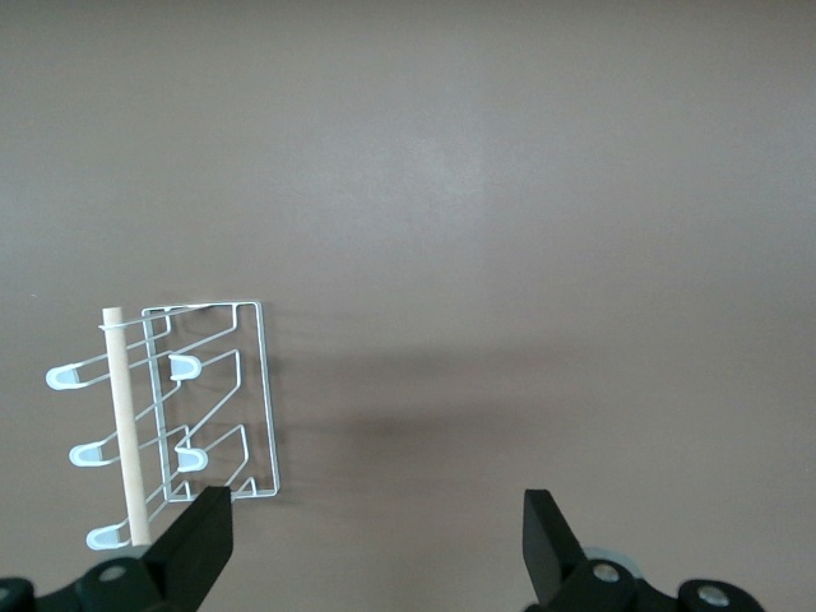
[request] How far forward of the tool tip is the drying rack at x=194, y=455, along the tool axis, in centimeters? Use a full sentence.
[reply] The drying rack at x=194, y=455 lies ahead of the gripper tips, along the gripper axis, by 25.2 cm.
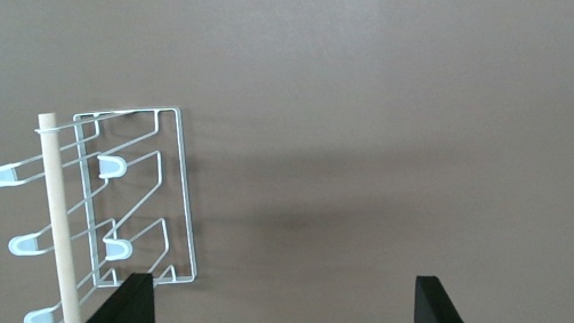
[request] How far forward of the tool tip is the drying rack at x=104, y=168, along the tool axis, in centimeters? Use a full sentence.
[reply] The drying rack at x=104, y=168 lies ahead of the gripper tips, along the gripper axis, by 24.4 cm.
